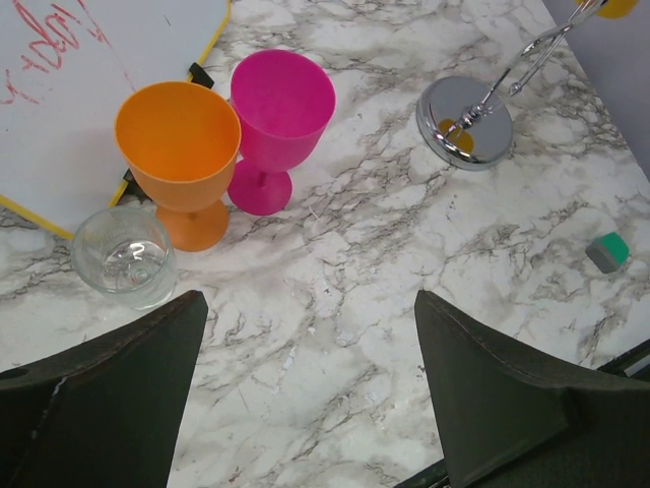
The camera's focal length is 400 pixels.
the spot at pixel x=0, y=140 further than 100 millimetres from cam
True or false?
True
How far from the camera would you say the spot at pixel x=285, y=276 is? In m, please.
0.438 metres
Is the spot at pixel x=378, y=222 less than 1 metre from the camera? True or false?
True
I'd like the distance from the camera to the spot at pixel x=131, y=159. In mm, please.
289 millimetres
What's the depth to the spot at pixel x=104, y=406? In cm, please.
8.1 centimetres
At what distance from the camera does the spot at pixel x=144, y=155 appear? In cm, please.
31.5 centimetres
